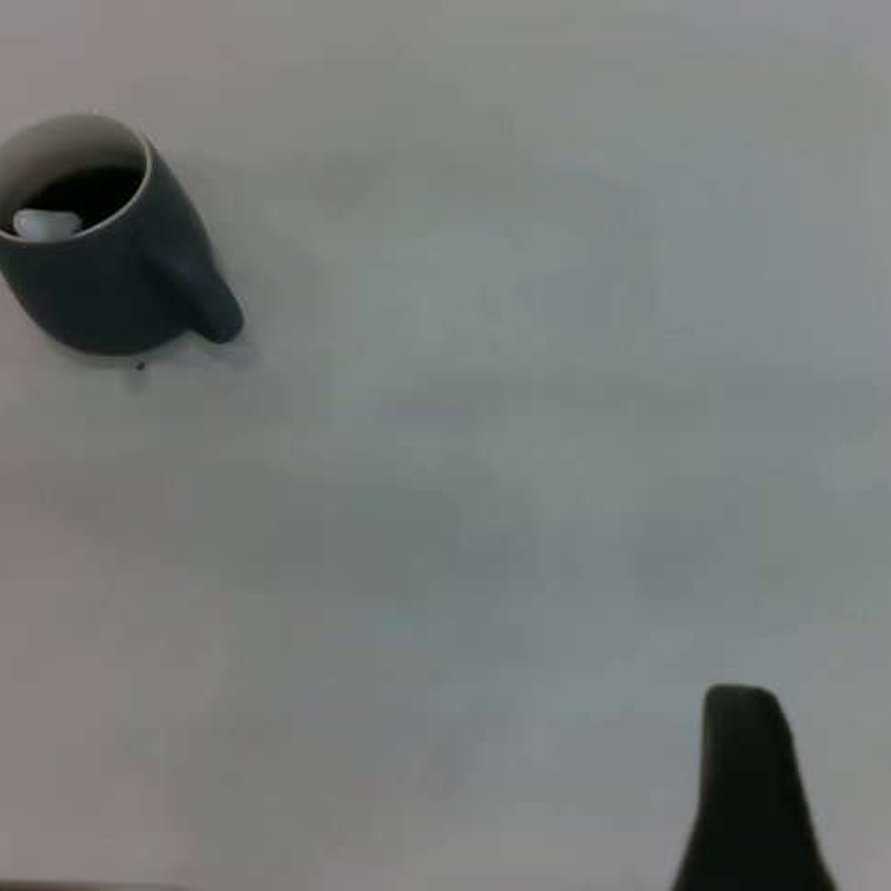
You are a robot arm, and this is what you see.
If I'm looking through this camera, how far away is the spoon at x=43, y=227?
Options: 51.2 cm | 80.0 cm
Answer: 51.2 cm
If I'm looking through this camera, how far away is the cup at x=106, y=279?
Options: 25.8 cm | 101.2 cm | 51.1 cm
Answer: 51.1 cm
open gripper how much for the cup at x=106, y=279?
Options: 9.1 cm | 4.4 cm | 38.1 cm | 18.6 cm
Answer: 9.1 cm
